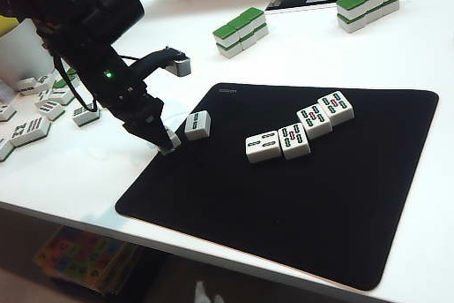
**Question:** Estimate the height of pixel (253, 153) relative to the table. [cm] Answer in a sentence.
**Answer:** Its height is 2.0 centimeters.

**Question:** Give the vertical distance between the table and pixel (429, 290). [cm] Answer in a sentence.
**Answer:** Its height is 0.0 centimeters.

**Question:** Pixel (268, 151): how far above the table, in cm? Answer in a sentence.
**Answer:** It's 1.9 centimeters up.

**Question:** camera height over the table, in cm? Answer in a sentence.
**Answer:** It's 35.3 centimeters up.

